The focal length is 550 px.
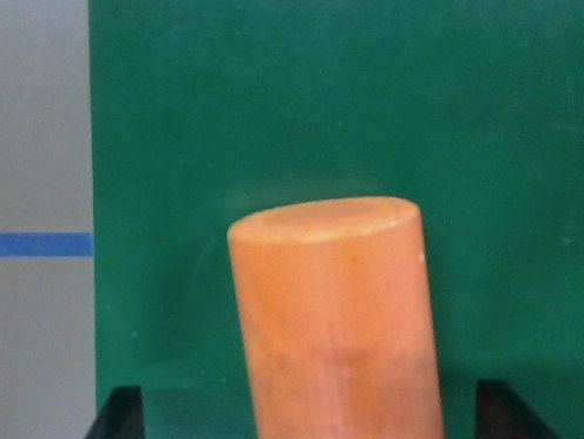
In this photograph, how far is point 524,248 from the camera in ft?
0.502

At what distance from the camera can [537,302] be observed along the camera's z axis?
6.14 inches

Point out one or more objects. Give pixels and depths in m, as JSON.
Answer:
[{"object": "plain orange cylinder", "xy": [340, 327], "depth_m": 0.126}]

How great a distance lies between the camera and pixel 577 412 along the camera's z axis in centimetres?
16.2

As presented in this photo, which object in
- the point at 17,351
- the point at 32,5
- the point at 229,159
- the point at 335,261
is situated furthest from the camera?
the point at 17,351

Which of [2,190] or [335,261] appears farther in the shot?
[2,190]

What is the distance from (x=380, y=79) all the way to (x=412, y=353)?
0.069 meters

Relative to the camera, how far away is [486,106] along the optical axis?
0.146 meters

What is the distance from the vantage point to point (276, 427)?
135mm

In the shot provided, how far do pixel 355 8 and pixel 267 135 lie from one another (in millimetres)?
40

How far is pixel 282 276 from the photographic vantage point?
0.127 meters

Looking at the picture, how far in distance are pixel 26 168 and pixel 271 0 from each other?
0.428ft

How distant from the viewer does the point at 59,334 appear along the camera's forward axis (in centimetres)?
22.7

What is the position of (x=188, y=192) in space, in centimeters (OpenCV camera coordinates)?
(-2.8, -0.7, 14.7)

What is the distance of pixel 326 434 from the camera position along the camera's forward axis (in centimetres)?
13.0

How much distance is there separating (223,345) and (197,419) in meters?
0.024

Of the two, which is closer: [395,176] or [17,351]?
[395,176]

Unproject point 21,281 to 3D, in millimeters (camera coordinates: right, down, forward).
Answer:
(-111, 26, 222)
